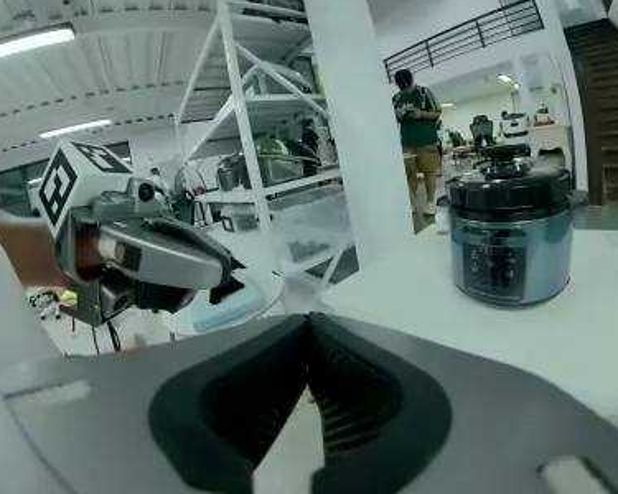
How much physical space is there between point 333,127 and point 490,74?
6.736 metres

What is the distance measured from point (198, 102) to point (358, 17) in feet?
5.210

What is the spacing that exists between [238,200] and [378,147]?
0.740m

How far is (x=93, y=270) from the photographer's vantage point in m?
0.186

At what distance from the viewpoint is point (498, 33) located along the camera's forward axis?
3539 millimetres

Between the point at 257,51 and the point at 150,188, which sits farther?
the point at 257,51

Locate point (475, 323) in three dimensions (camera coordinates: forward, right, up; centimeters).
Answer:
(41.5, 30.4, -15.3)

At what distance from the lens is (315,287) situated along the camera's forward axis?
6.417 feet

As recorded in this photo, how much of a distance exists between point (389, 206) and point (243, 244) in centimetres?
110.8

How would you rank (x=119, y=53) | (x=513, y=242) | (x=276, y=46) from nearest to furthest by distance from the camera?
(x=513, y=242), (x=276, y=46), (x=119, y=53)

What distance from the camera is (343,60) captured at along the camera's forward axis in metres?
0.962

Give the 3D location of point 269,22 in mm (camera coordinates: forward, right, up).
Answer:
(922, -209, 1105)

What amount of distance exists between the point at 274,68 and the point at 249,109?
26.6 centimetres

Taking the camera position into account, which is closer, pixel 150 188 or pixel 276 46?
pixel 150 188

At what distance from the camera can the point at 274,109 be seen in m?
1.218

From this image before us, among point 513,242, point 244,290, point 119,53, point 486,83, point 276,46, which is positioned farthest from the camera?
point 486,83

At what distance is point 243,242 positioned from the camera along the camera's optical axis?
6.071 feet

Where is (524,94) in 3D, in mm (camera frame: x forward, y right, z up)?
(3815, 4919, 3173)

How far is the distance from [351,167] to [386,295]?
75.1cm

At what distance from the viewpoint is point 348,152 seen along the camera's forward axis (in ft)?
3.720

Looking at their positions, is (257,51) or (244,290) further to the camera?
(257,51)

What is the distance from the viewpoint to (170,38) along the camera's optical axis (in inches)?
79.57

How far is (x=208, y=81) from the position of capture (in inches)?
58.16
